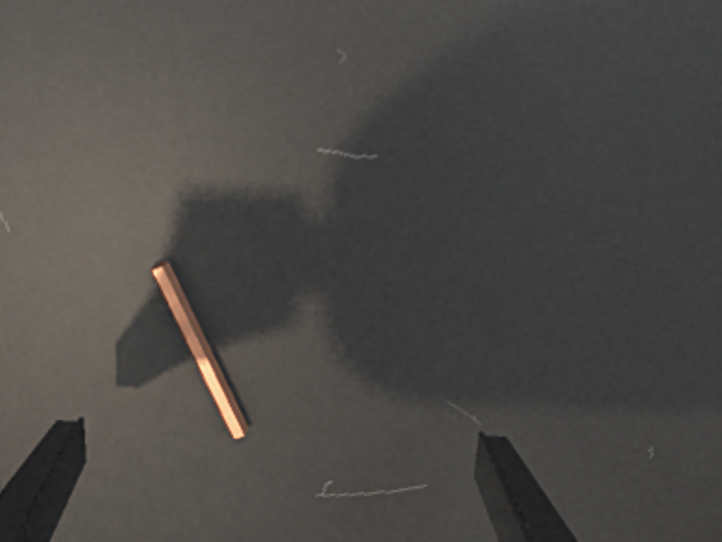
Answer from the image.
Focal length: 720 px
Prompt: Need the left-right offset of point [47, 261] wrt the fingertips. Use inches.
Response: 2.1 inches left.

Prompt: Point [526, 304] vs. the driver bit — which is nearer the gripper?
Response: The driver bit.

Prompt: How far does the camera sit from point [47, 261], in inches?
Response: 6.4 inches.

